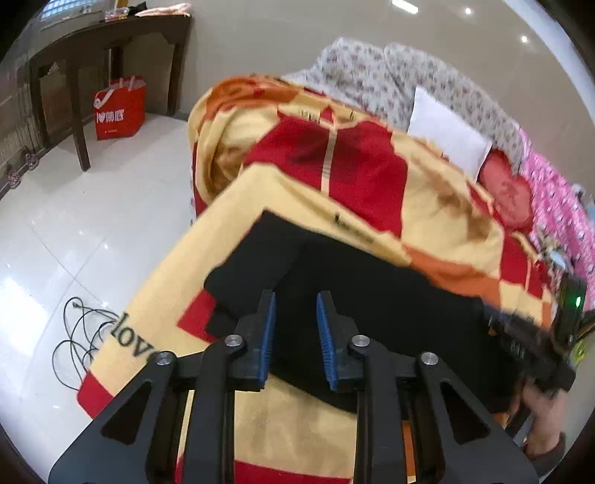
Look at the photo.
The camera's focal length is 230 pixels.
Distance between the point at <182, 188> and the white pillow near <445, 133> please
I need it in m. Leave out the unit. 1.117
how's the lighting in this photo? it's bright indoor lighting, with reflections shining off the glossy floor and wall.
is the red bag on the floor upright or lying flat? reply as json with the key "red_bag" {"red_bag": "upright"}
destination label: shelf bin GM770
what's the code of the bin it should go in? GM770
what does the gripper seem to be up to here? handling or folding clothing on a bed
